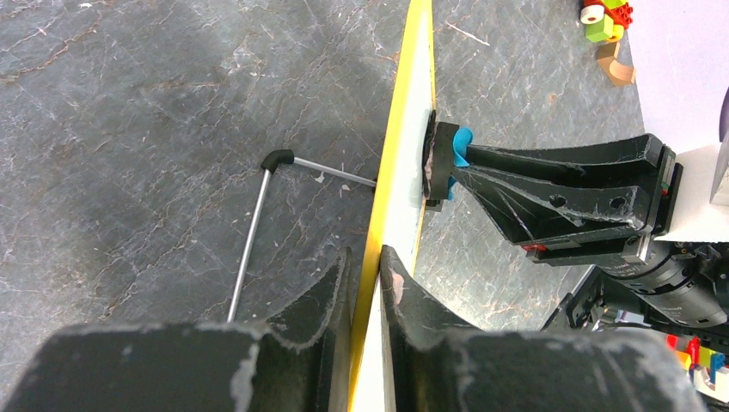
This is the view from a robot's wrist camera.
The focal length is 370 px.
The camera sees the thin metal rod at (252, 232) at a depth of 0.274m.
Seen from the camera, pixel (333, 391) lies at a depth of 0.070m.
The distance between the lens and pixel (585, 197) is 0.220m.
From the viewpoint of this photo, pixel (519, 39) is 0.441m away.
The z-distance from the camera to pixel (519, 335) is 0.034m.
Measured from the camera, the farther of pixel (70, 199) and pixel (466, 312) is pixel (466, 312).
